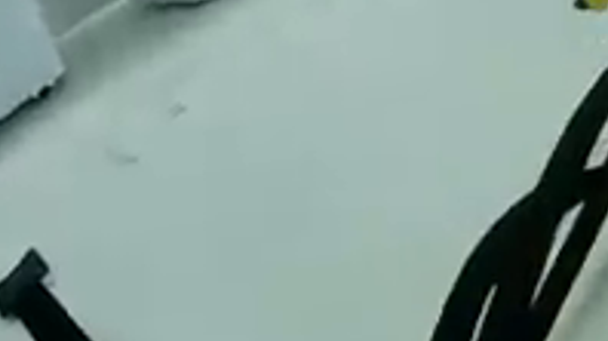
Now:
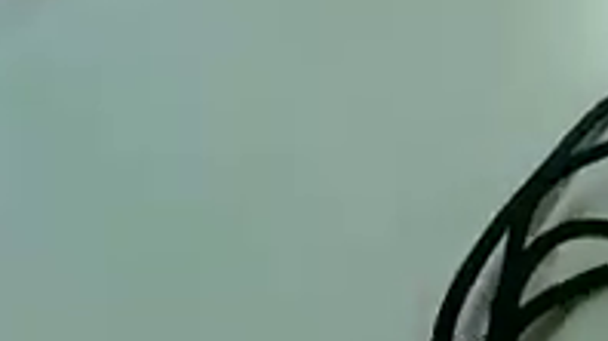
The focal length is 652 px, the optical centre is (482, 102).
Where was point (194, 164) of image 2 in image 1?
[511, 155]
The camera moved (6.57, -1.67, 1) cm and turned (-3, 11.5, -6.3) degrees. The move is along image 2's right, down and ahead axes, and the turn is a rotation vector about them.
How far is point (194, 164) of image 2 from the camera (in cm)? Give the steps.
Same point in image 1: (511, 155)
Lens distortion: too large to triangulate
Depth ≈ 21.6 cm
